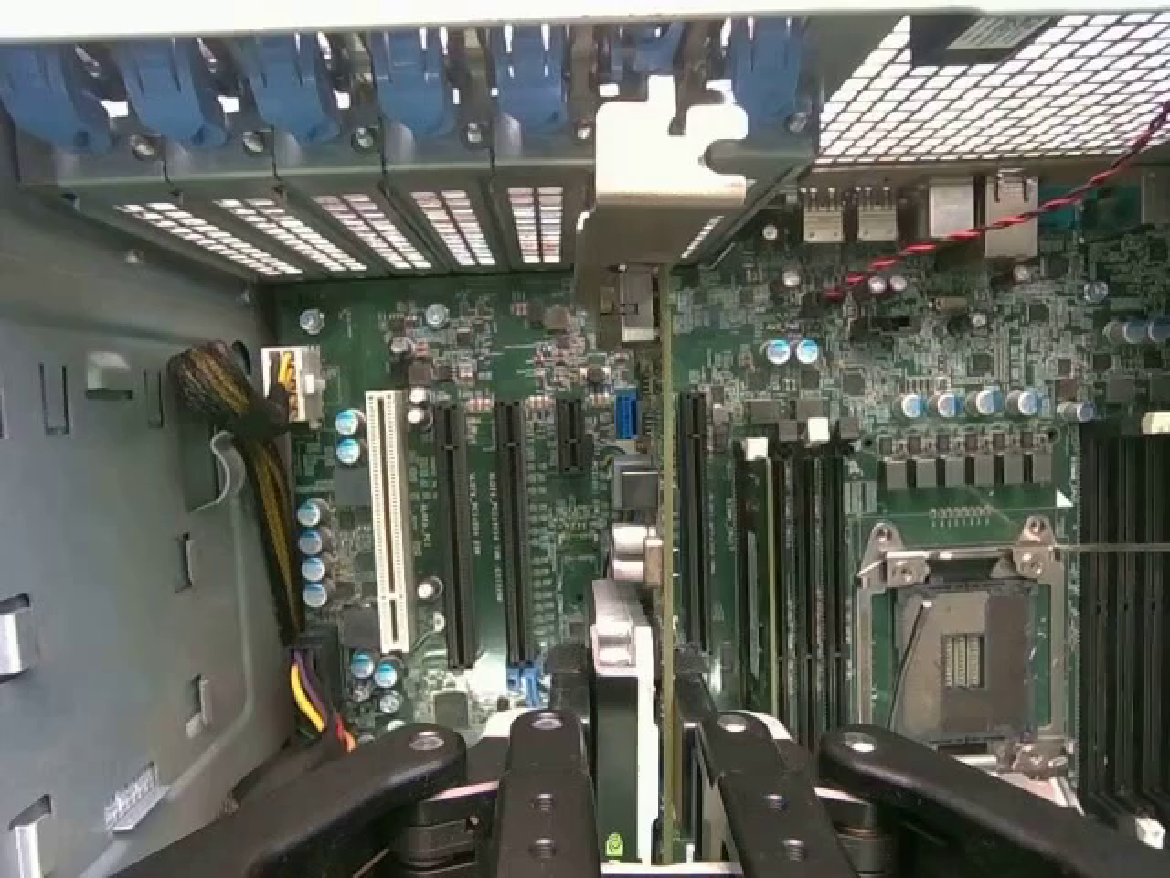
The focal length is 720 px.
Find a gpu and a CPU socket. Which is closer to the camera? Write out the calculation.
Gpu: at (662, 549), depth ≈ 14.2 cm
CPU socket: at (958, 641), depth ≈ 25.5 cm
Comparison: 14.2 < 25.5
Answer: gpu
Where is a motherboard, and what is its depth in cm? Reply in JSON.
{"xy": [841, 458], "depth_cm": 24.3}
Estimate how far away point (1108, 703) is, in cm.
25.8
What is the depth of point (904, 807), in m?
0.092
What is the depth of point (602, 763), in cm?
12.7
